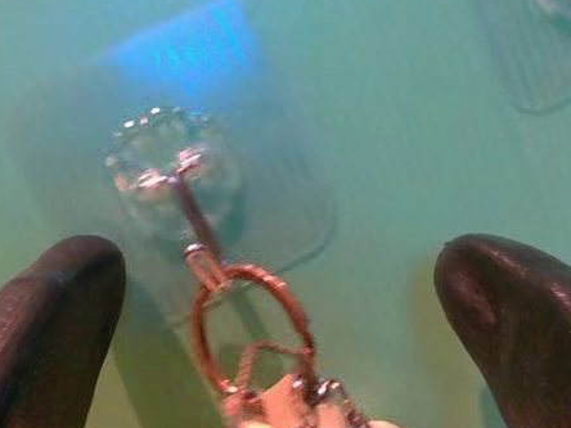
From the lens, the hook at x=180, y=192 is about 12 centimeters away.
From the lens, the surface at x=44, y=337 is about 7 centimeters away.
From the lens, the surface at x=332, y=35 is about 12 centimeters away.
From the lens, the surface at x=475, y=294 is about 10 centimeters away.
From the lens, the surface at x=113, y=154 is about 11 centimeters away.
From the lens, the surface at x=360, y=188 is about 13 centimeters away.
